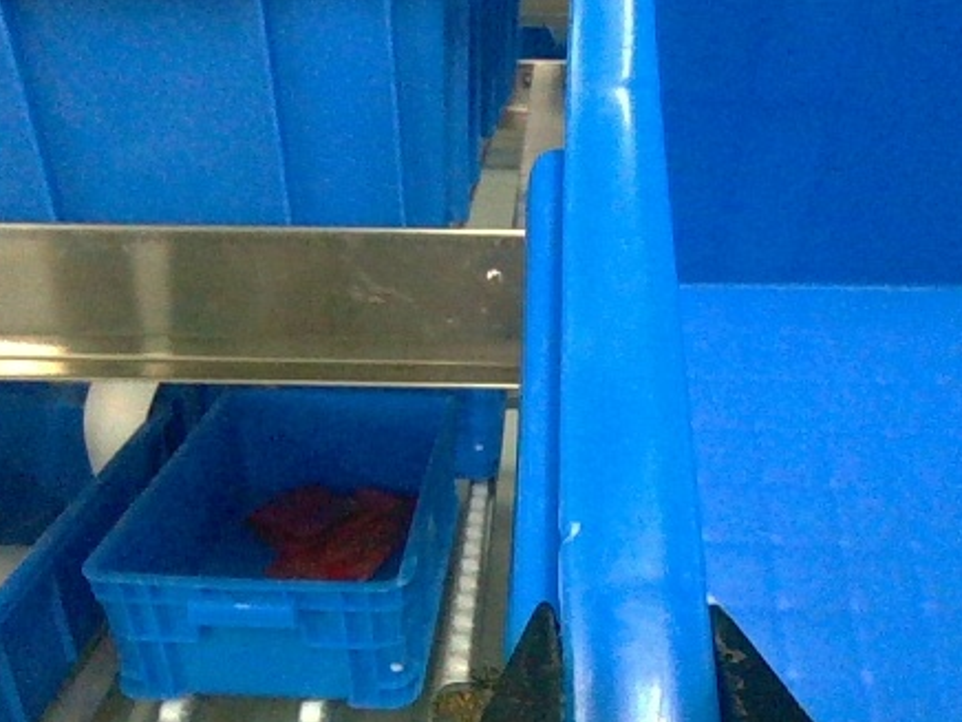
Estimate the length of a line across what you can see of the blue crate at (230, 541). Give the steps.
Real size ≈ 32.8 cm
Endpoints: (110, 536), (449, 552)
Size in the image = sqrt((449 - 110)^2 + (552 - 536)^2) = 339 px
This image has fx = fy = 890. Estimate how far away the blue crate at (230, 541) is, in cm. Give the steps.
Distance from the camera = focal length * real size / size in the image = 890 * 32.8 / 339 = 86.1 cm
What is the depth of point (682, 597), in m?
0.089
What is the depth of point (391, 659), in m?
0.862
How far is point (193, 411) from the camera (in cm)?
102.5
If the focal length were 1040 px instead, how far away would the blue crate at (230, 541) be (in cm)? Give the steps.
Distance from the camera = focal length * real size / size in the image = 1040 * 32.8 / 339 = 100.6 cm
